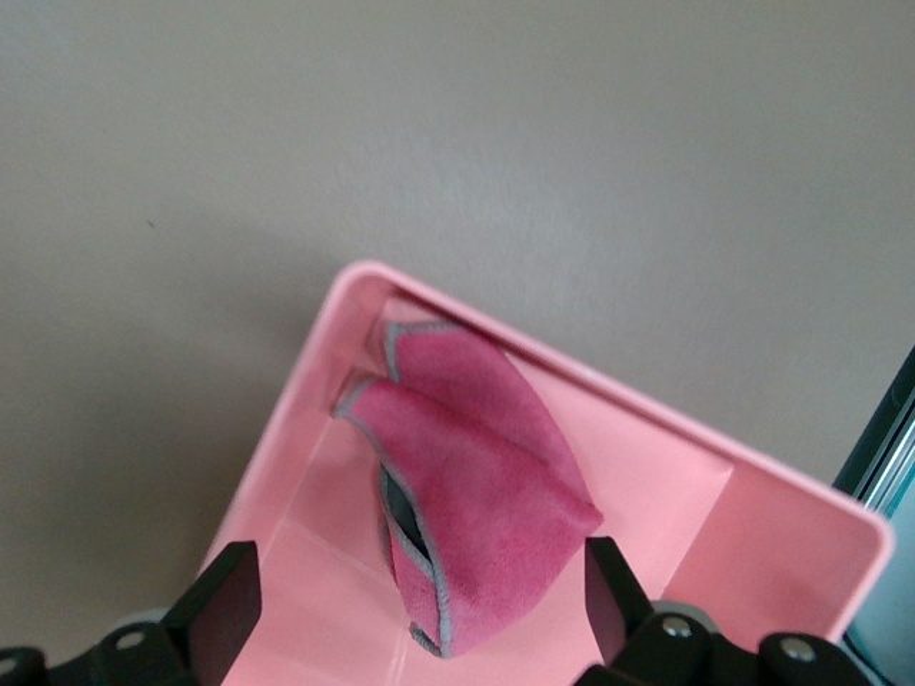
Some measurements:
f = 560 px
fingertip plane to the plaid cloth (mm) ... plaid cloth not found
